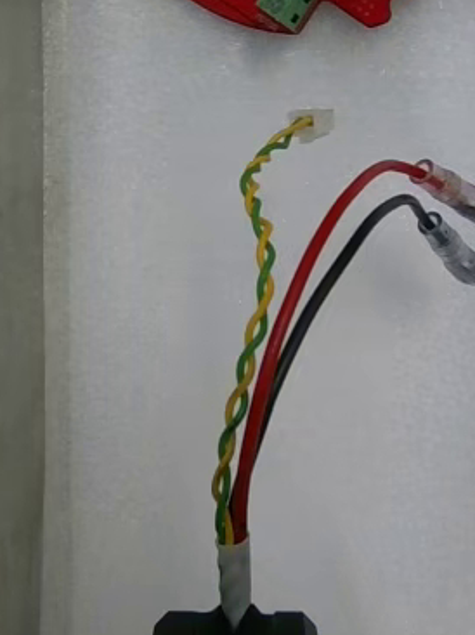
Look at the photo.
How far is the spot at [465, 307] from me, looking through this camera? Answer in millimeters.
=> Roughly 173 mm.
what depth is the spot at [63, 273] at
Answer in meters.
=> Roughly 0.182 m.
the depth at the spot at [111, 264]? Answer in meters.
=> Roughly 0.180 m.
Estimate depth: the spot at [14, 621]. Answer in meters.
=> Roughly 0.187 m.
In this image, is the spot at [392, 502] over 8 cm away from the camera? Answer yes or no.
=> Yes.
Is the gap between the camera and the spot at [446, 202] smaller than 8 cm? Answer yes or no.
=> No.
